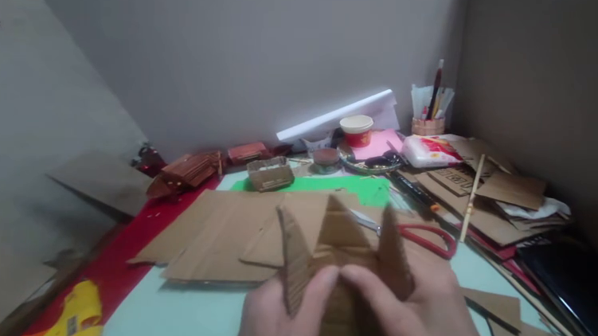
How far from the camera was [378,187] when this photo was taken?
0.477m

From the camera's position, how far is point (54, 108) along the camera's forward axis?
4.157ft

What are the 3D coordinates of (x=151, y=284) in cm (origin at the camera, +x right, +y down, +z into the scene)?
(-18.8, 19.8, 40.8)

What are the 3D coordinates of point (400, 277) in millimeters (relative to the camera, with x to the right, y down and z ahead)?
(75, 104, 190)

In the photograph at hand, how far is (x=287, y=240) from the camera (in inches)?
7.64

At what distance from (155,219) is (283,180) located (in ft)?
0.806

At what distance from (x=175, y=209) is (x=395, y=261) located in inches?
18.81

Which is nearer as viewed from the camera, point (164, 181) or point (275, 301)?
point (275, 301)

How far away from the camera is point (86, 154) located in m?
1.449

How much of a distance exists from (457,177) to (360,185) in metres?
0.178

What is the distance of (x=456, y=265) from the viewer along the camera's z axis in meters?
0.316

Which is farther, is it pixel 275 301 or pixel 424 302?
pixel 275 301

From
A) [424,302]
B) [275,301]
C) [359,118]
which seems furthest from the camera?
[359,118]

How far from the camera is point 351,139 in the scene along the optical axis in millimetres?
560

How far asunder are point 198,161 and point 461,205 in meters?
0.522

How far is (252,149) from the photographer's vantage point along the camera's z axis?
2.043 feet

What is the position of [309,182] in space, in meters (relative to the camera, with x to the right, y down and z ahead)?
(0.025, 0.036, 0.542)

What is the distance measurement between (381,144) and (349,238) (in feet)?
1.353

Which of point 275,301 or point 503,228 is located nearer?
point 275,301

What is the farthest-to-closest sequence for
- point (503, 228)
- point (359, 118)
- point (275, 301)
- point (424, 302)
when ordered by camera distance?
point (359, 118) > point (503, 228) > point (275, 301) > point (424, 302)

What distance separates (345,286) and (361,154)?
0.383 meters

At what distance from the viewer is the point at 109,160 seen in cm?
153.1

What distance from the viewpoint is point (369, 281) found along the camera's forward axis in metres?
0.204
